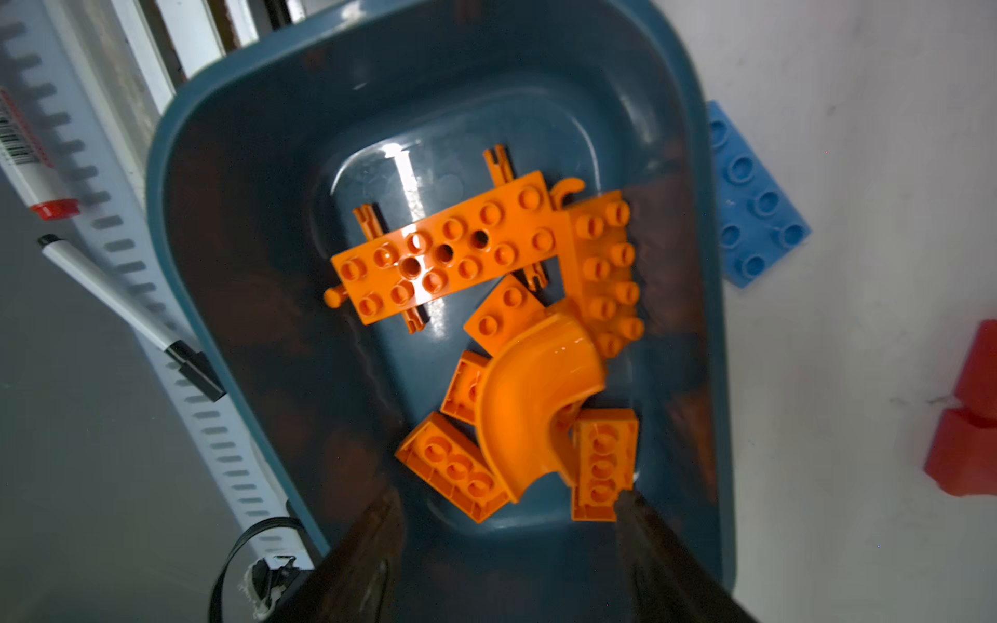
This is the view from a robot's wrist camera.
Input: If a divider were set up midway between the orange brick at (438, 452) and the blue brick at (763, 228), which compartment would the orange brick at (438, 452) end up in, from the camera's view: left or right?
Output: left
Input: If the orange brick at (438, 452) were slid straight toward the blue brick at (763, 228), would it move left or right across the image?
Output: right
